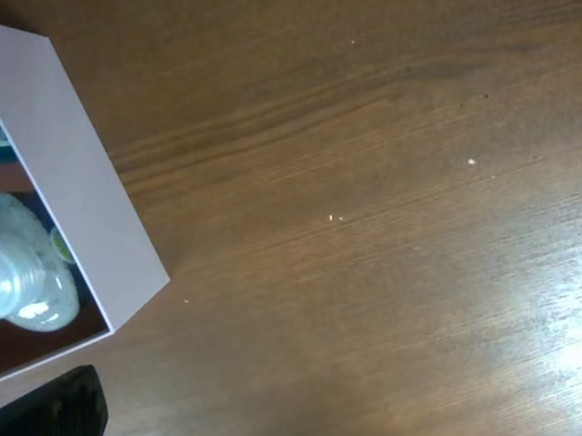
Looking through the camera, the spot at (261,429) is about 39.3 cm away.
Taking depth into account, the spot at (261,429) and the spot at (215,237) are 16.2 cm apart.
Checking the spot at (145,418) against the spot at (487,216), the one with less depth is the spot at (487,216).
